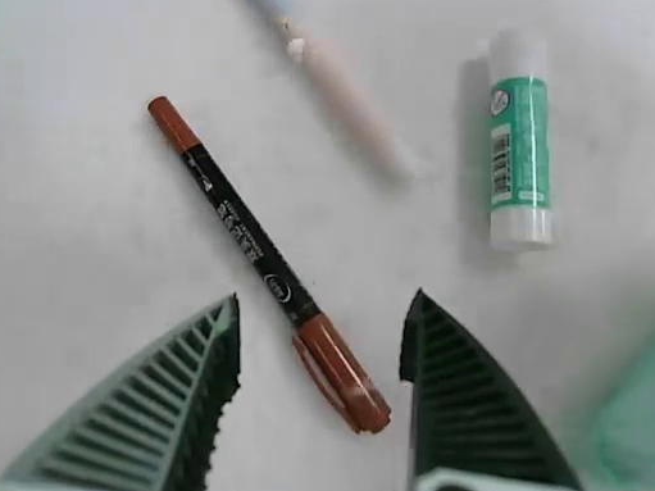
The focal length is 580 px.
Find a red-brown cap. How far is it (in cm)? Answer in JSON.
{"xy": [353, 394], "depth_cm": 19.7}
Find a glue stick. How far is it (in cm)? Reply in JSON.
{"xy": [521, 180], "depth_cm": 20.9}
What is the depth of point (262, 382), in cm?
20.5
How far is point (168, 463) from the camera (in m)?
0.088
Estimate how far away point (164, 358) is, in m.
0.109
